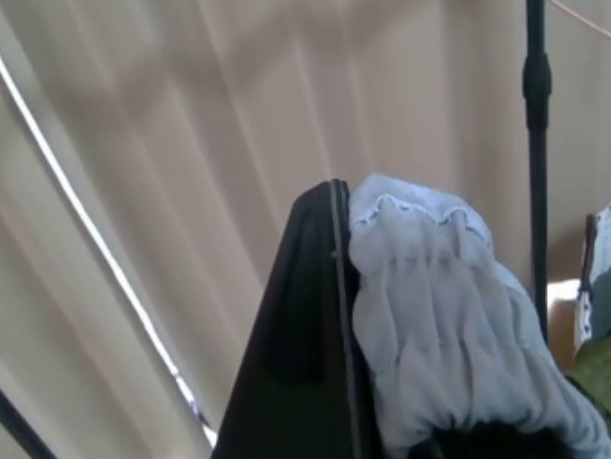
closer one (pixel [106, 186], pixel [557, 243]): pixel [106, 186]
pixel [244, 31] z distance from camera: 0.826 meters
estimated 3D distance, pixel [244, 31] to pixel [508, 172]: 0.581 meters
more distant: pixel [193, 392] or pixel [168, 90]: pixel [193, 392]
